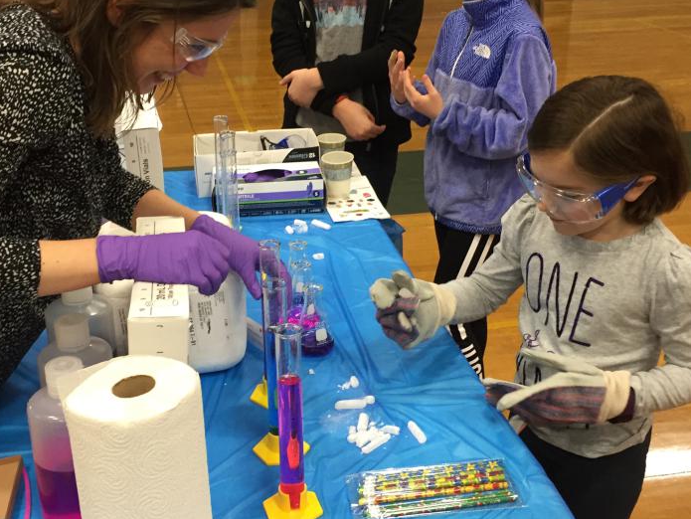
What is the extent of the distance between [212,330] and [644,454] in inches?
32.6

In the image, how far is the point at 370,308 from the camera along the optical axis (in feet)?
5.92

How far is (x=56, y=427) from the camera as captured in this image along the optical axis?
1.09 metres

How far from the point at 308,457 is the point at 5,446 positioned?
0.49 metres

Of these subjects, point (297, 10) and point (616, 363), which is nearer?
point (616, 363)

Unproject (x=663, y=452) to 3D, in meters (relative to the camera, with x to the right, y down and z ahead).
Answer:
(0.95, 0.58, 2.54)

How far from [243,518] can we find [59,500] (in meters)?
0.26

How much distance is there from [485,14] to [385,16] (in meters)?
0.58

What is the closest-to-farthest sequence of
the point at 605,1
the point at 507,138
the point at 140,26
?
the point at 140,26, the point at 507,138, the point at 605,1

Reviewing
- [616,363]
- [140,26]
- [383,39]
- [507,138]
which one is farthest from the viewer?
[383,39]

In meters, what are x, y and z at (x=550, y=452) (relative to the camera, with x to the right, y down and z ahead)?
(0.38, 0.36, 1.58)

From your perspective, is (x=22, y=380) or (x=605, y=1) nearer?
(x=22, y=380)

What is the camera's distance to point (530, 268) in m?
1.57

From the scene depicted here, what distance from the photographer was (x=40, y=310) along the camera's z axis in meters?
1.38

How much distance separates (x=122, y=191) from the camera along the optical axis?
1.64 m

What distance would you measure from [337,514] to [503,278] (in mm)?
637

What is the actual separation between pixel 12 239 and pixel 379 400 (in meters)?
0.68

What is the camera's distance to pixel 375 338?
1.69 m

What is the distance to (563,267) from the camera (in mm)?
1497

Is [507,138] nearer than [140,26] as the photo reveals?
No

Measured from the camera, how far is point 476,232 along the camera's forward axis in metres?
2.32

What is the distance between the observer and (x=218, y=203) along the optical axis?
7.16ft

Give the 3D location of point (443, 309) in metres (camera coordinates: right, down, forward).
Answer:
(0.19, 0.10, 1.61)
